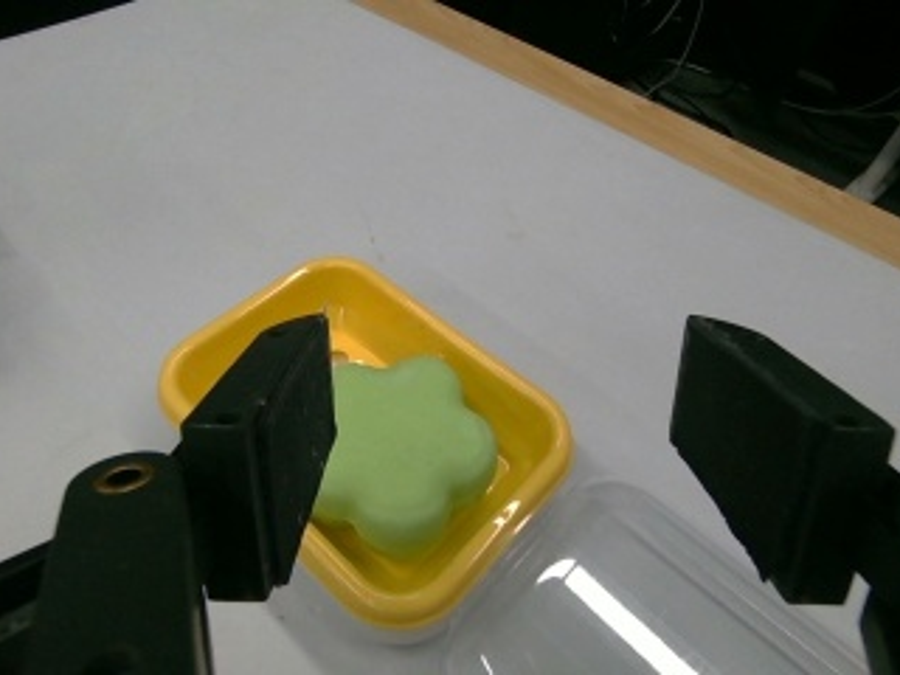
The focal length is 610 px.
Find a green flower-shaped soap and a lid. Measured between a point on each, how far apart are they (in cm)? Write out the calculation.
Green flower-shaped soap: pixel (414, 457), depth: about 18.3 cm
Lid: pixel (620, 597), depth: about 20.2 cm
Offset in the image plane: about 8.4 cm
Depth offset = 20.2 - 18.3 = 1.9 cm
Total distance = sqrt(offset in the image plane^2 + depth offset^2) = sqrt(8.4^2 + 1.9^2) = 8.6 cm
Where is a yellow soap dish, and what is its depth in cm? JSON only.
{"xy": [400, 594], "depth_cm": 16.7}
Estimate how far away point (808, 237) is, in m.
0.324
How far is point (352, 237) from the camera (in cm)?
30.8
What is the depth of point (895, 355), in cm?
27.6
